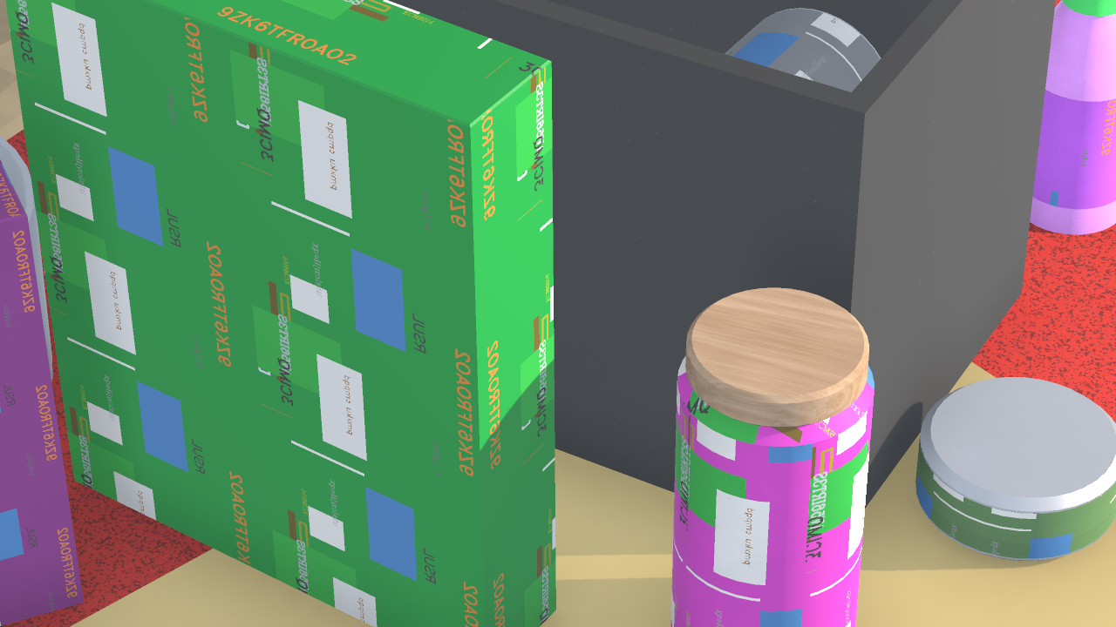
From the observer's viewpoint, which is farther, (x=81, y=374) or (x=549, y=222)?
(x=81, y=374)

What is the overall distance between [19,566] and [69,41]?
0.219 meters

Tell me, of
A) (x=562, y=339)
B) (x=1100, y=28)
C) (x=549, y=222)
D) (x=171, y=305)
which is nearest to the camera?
(x=549, y=222)

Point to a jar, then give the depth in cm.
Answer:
(771, 463), 107.7 cm

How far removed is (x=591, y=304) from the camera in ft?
3.987

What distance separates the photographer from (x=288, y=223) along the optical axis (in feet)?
3.555

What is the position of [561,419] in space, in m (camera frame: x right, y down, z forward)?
(0.001, 0.045, 1.264)

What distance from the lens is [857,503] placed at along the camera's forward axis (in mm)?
1113

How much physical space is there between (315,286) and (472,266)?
0.084 metres

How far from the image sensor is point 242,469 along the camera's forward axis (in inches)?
46.61

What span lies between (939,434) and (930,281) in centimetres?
6.4

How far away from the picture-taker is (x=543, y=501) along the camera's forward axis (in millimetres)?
1151

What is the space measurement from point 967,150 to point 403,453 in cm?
27.5

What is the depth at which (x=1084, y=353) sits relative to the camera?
4.347 feet

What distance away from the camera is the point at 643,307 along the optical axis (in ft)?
3.940

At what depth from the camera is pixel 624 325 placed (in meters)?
1.212

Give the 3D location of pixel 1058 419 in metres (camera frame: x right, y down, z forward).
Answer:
(0.209, 0.044, 1.235)

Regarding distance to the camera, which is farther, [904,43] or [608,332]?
[608,332]
